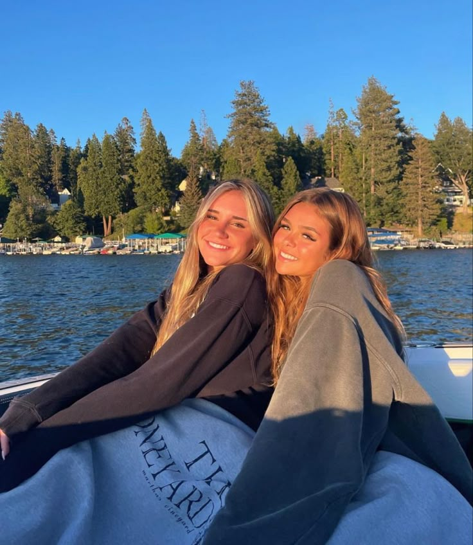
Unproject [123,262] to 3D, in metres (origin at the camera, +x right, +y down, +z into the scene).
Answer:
(-7.95, -0.70, 35.75)

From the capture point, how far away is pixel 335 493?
1.37 m

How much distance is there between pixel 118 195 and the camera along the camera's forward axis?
187 feet

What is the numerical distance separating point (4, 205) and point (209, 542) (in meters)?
65.2

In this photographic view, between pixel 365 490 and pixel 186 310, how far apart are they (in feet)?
3.35

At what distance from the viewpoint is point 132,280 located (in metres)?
20.9

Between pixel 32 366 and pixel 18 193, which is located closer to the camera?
pixel 32 366

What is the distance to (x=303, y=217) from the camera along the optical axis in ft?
6.75

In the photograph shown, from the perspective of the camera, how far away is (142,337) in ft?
7.39

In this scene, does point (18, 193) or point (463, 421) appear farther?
point (18, 193)

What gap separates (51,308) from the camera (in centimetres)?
1255

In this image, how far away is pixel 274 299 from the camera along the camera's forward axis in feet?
6.59

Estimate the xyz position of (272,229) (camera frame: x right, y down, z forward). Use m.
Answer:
(0.16, -0.19, 2.31)

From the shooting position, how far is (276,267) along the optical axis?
2.12m

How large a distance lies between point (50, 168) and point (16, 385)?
2852 inches

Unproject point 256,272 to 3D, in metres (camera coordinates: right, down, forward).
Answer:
(0.08, 0.00, 1.97)

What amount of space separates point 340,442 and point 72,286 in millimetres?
17981

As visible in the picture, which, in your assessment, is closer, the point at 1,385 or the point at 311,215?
the point at 311,215

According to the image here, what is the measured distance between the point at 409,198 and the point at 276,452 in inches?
2057

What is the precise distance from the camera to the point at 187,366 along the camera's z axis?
1.72m

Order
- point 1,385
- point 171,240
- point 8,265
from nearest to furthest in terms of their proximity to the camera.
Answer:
point 1,385, point 8,265, point 171,240

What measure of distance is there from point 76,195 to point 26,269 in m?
36.2

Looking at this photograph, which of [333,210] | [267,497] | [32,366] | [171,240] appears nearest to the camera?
[267,497]
